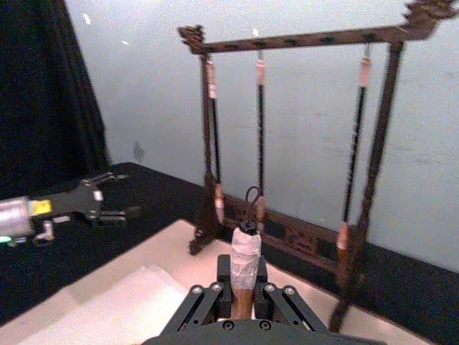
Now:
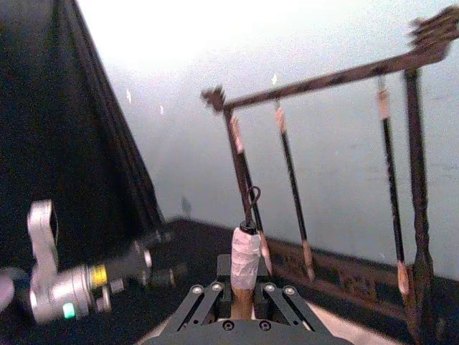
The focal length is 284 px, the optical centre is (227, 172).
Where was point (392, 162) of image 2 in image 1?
[359, 130]
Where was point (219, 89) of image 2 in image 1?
[198, 29]
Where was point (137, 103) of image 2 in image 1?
[96, 29]
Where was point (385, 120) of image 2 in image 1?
[363, 88]
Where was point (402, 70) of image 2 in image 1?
[389, 42]
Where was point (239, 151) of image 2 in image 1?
[210, 99]
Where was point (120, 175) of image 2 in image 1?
[68, 107]
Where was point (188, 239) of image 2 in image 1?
[138, 184]
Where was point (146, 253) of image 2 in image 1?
[97, 193]
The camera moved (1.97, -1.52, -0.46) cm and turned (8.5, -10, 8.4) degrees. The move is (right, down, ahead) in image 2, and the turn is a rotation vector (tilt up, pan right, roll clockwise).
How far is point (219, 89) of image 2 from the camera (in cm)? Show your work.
In image 1: (198, 29)
Lens distortion: small
With the camera's turn undone = (198, 29) rotated by (-8.5, 10, -8.4) degrees = (232, 81)
Shift in x = 232 - 219 = 13 px
Pixels from centre = 232 - 227 = 5 px
Depth = (focal length * move right - pixels from centre * move ahead) / shift = (284 * 1.97 - 5 * (-0.46)) / 13 = (559.48 - (-2.3)) / 13 = 561.78 / 13 = 43.2 cm
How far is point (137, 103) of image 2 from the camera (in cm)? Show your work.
In image 1: (96, 29)
Lens distortion: small
With the camera's turn undone = (96, 29) rotated by (-8.5, 10, -8.4) degrees = (143, 100)
Shift in x = 143 - 137 = 6 px, too small to triangulate
Depth by eye ≈ 95.2 cm
